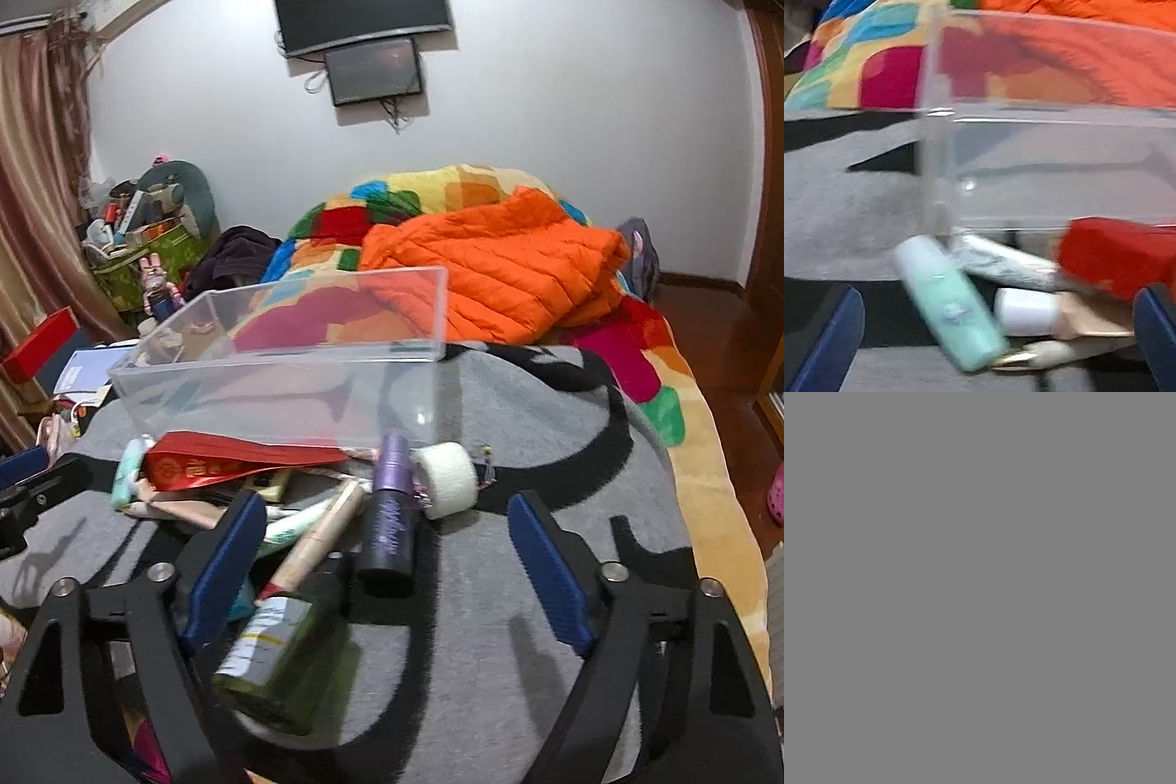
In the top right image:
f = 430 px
narrower than 1cm, the mint bottle near (951, 304)? Return a boolean.
False
